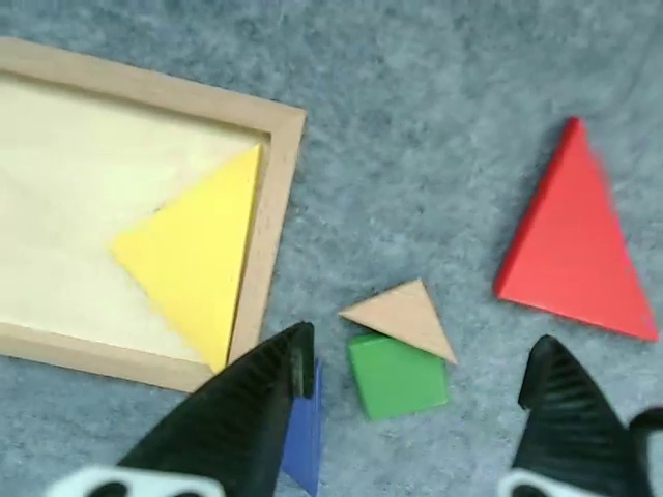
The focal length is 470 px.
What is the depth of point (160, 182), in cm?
17.0
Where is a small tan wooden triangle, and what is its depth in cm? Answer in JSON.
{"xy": [404, 316], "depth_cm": 17.8}
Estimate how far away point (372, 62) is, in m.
0.157
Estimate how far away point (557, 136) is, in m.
0.165
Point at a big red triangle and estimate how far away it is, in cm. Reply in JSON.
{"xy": [575, 250], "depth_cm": 17.1}
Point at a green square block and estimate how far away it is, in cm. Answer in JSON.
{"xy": [396, 376], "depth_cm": 18.8}
